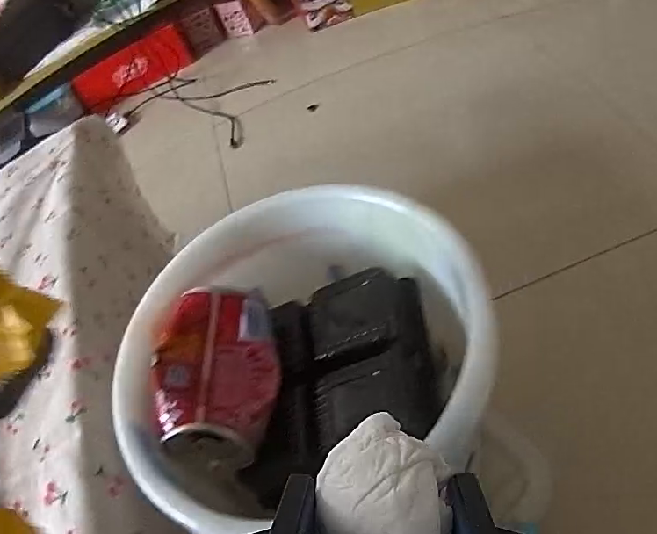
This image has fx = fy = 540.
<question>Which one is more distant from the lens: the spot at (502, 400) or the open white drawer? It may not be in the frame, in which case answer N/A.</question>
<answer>N/A</answer>
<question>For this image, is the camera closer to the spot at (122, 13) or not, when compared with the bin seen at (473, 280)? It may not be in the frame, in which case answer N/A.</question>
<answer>No.</answer>
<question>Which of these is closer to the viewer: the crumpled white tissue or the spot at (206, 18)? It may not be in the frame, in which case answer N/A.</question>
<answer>crumpled white tissue</answer>
